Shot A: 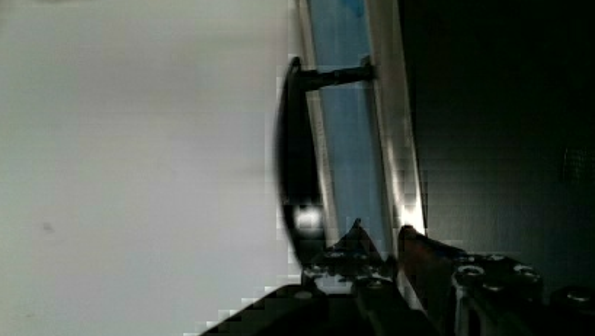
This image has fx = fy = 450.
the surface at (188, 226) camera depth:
17.0 inches.
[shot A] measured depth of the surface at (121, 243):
17.1 inches.
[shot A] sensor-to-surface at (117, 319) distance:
17.1 inches.
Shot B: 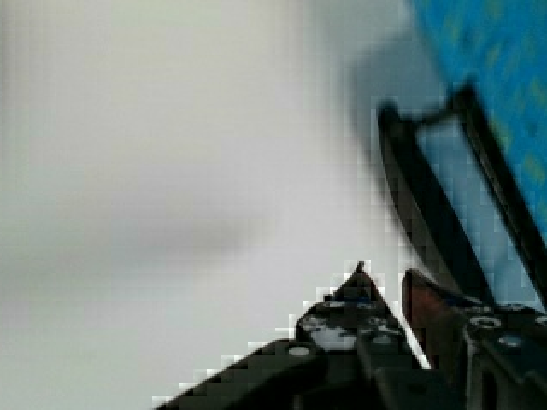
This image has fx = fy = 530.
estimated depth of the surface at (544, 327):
4.7 inches.
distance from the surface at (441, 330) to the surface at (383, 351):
1.7 inches.
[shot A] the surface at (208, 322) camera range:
16.8 inches.
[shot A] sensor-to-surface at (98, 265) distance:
17.2 inches.
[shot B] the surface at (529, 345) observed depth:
4.3 inches.
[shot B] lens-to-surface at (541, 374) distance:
3.6 inches.
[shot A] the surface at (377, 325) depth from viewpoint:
3.4 inches.
